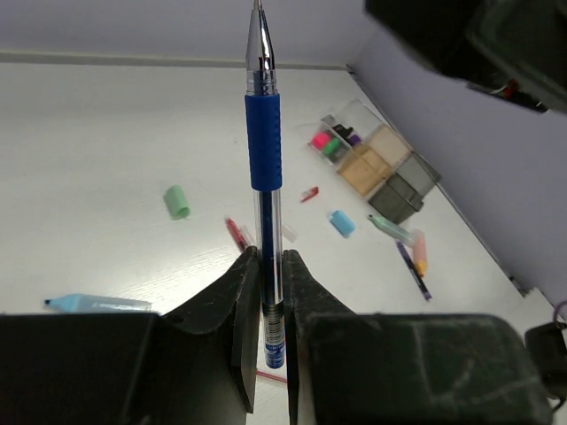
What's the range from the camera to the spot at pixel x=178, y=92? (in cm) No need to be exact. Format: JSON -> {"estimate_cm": 60}
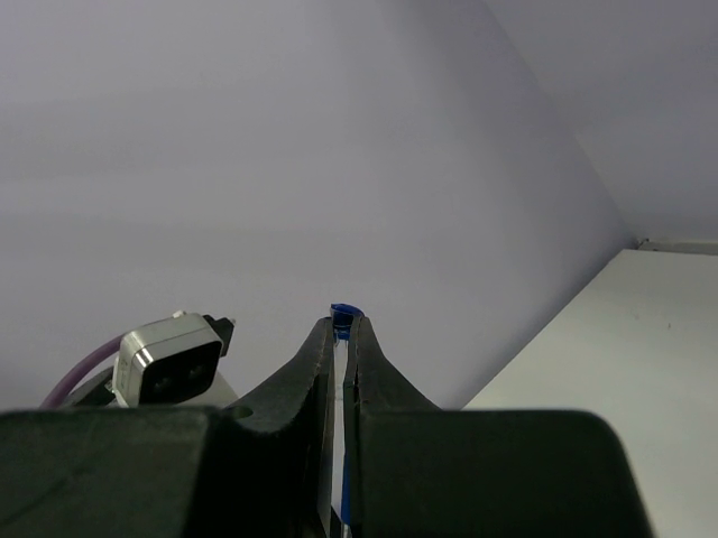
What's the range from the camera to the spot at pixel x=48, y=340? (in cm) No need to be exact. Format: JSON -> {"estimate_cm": 57}
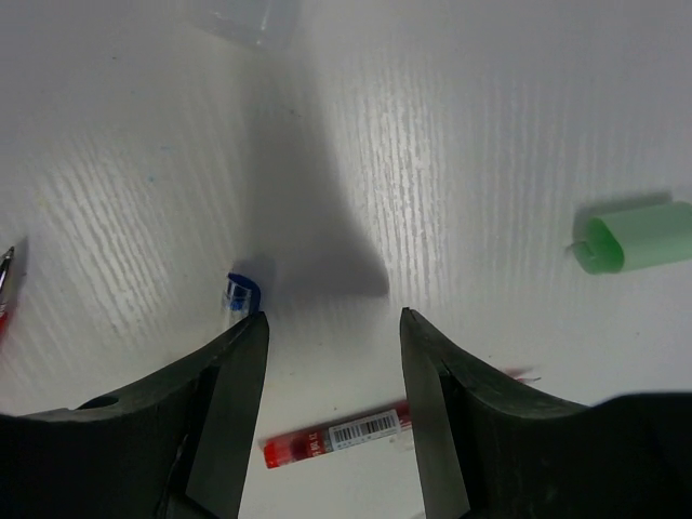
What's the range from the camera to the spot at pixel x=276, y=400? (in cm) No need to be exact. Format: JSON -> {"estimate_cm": 17}
